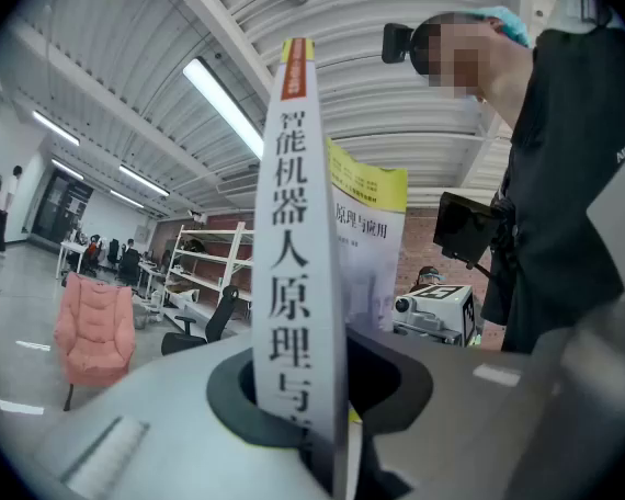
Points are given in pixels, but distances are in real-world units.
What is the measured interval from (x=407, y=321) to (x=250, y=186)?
2.80 meters

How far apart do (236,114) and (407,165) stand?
6.901 ft

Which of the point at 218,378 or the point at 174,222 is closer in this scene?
the point at 218,378

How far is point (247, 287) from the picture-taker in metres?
2.76

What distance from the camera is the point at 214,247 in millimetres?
3360

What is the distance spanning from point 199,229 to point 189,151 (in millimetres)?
1566

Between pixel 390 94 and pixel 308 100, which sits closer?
pixel 308 100

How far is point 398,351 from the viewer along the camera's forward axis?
0.06m

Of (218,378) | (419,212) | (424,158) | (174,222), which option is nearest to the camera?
(218,378)

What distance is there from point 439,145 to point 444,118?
348 millimetres

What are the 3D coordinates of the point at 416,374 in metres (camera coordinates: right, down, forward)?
(0.037, 0.046, 0.047)

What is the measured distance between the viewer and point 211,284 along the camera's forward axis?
7.256ft

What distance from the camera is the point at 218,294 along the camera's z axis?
293.2 centimetres

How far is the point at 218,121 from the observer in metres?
1.58

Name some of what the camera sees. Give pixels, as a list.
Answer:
- armchair (95,329)

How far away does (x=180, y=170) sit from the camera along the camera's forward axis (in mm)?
2634

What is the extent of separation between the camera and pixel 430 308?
0.17 meters

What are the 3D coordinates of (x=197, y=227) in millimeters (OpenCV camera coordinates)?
(-2445, -457, 3112)
